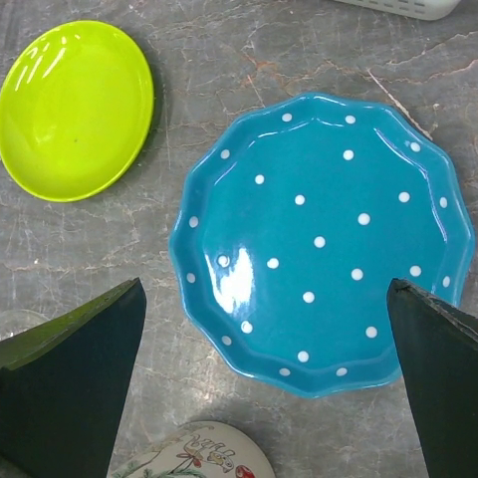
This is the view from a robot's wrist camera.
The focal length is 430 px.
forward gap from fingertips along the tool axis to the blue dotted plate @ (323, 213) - 12 cm
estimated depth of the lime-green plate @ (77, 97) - 36 cm
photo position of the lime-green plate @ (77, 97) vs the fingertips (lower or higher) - higher
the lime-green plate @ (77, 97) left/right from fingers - 16 cm left
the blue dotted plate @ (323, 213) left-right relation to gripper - right
